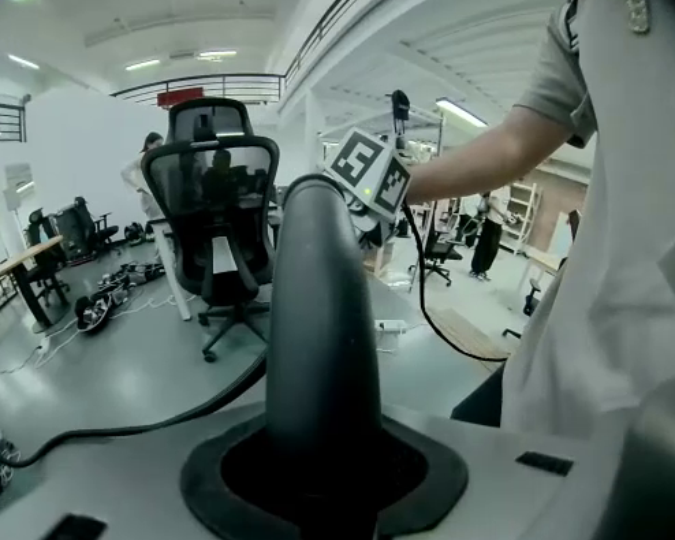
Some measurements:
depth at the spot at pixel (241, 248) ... 91.2 centimetres
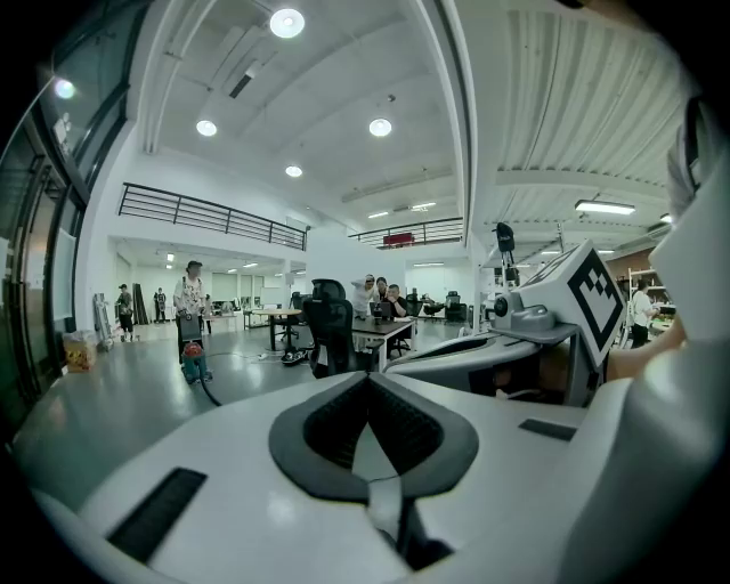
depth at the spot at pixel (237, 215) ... 454.2 centimetres
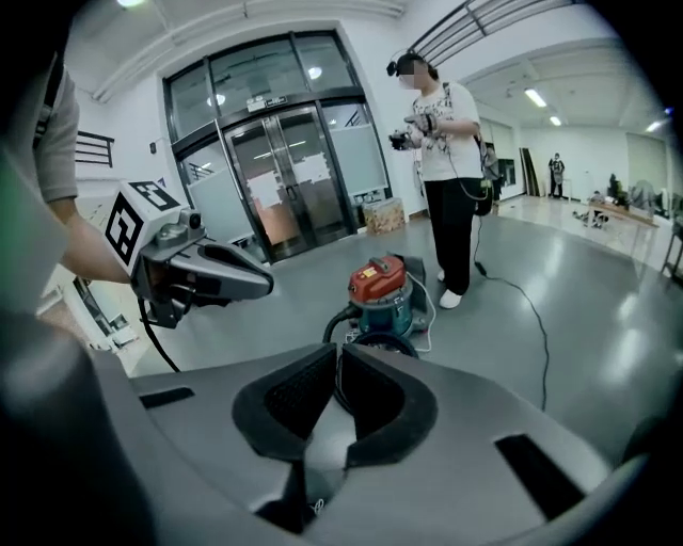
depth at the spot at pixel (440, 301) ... 98.3 centimetres
